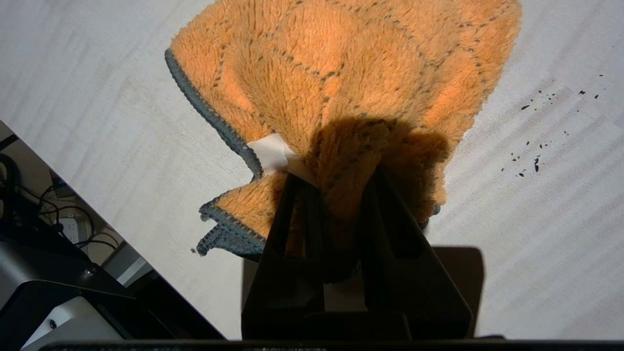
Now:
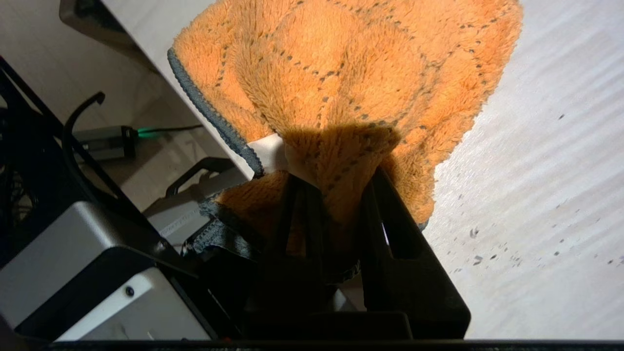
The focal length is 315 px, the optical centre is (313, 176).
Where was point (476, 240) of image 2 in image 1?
hidden
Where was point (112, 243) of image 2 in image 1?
[26, 277]
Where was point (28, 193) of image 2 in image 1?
out of view
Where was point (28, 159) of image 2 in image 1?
out of view
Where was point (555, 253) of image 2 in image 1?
hidden
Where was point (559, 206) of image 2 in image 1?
hidden
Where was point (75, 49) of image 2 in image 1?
hidden
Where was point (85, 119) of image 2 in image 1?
hidden
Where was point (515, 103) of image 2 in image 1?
hidden
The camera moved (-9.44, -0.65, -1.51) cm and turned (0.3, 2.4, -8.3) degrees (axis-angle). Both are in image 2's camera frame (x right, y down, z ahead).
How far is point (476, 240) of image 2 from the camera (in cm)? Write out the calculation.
In image 1: hidden, so can't triangulate
Depth by eye ≈ 17.7 cm
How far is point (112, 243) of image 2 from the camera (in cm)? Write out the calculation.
In image 1: (26, 277)
Lens distortion: small
With the camera's turn undone = (26, 277) rotated by (-0.3, -2.4, 8.3) degrees = (-12, 238)
Disparity in x = -12 - 112 = -124 px
Pixels from centre = -12 - 313 = -325 px
Depth = (focal length * move right - pixels from centre * move ahead) / disparity = (315 * (-9.44) - (-325) * (-1.51)) / (-124) = (-2973.6 - 490.75) / (-124) = -3464.35 / (-124) = 27.9 cm
